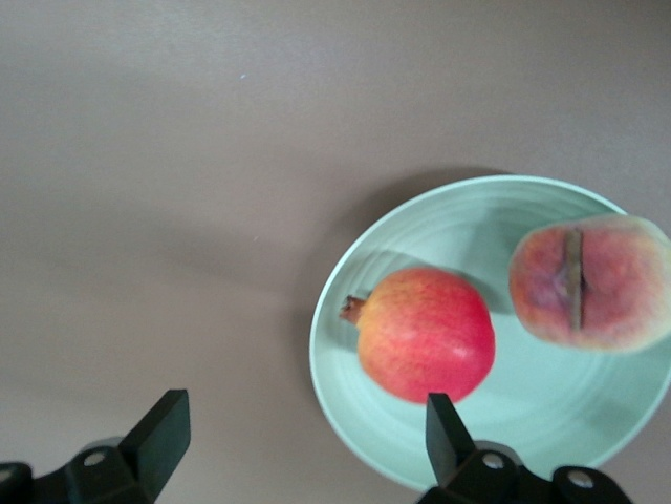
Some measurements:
What's the camera depth reading for the surface at (x=630, y=463) (cm)? Round it. 30 cm
From this vantage point, how far off is the pale green round plate at (x=419, y=226) (cm)? Round it. 25 cm
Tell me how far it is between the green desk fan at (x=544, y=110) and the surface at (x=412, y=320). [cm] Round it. no green desk fan in view
At which pixel can you see a round red fruit, and how far away, in cm? (x=428, y=334), 21 cm
